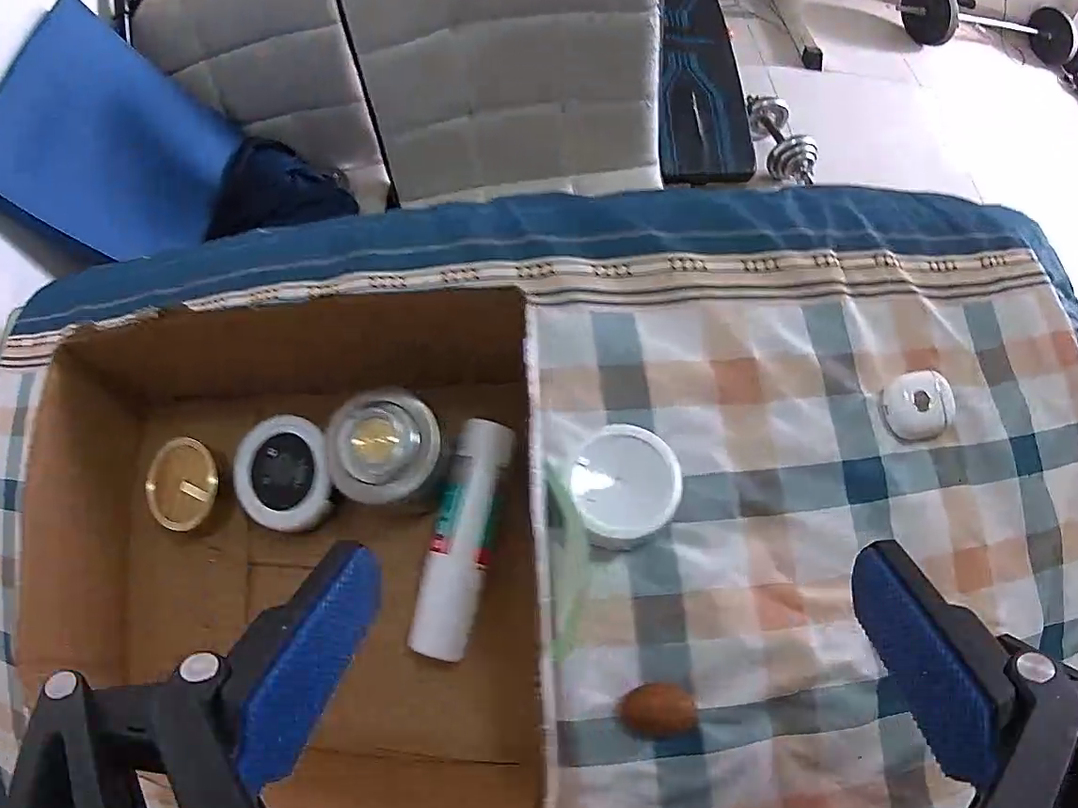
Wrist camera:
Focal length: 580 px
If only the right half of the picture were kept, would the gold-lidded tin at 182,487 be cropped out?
yes
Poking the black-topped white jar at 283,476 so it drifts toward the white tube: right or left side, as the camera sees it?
left
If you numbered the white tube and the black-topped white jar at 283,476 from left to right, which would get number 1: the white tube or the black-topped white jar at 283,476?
the black-topped white jar
